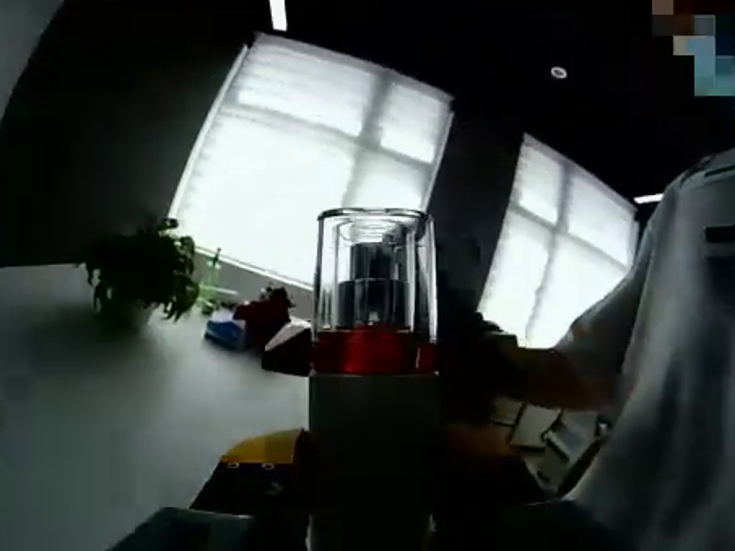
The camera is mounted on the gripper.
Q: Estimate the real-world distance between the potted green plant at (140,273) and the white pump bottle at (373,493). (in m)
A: 0.92
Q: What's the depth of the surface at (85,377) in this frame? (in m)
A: 0.49
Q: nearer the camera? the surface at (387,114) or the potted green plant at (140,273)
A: potted green plant at (140,273)
